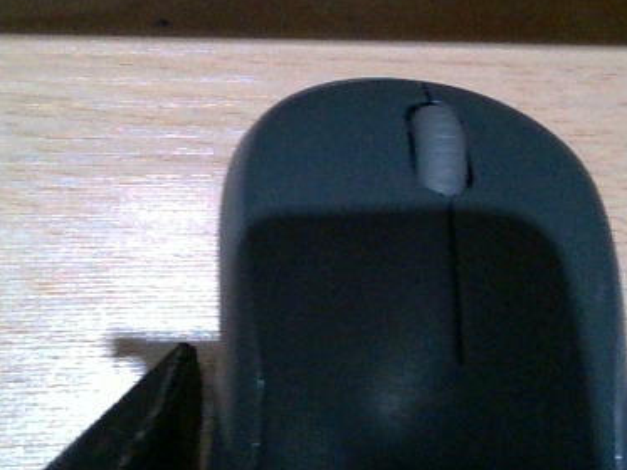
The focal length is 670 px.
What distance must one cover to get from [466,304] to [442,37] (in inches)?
2.65

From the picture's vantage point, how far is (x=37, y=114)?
11.5 cm

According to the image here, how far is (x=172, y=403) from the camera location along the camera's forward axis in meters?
0.085

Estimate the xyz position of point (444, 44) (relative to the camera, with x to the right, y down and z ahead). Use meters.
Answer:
(0.025, -0.037, 0.128)

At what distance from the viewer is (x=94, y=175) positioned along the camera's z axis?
11.3 cm

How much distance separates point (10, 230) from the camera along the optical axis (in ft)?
0.358

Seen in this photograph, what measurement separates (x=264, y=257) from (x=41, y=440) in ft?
0.158

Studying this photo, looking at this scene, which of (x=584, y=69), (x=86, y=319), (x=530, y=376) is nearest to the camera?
(x=530, y=376)

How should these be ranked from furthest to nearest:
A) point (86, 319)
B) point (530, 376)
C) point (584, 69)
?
point (584, 69) > point (86, 319) > point (530, 376)

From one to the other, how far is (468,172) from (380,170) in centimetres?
1.1

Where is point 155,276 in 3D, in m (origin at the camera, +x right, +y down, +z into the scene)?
(-0.025, 0.007, 0.109)

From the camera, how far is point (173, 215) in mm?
112

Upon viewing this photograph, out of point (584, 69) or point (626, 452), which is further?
point (584, 69)

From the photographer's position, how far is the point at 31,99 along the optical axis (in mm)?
115

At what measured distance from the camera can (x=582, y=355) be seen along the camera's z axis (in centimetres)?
8.0

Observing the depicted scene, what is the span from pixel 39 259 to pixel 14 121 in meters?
0.025

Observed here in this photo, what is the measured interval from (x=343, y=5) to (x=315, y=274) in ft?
0.222

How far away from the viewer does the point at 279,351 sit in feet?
0.258

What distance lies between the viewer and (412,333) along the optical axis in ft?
0.260

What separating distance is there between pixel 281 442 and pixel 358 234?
0.026 m

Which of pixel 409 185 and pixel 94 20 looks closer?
pixel 409 185

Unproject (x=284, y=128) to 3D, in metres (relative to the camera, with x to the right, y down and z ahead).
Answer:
(-0.004, -0.015, 0.092)

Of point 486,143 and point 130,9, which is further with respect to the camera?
point 130,9
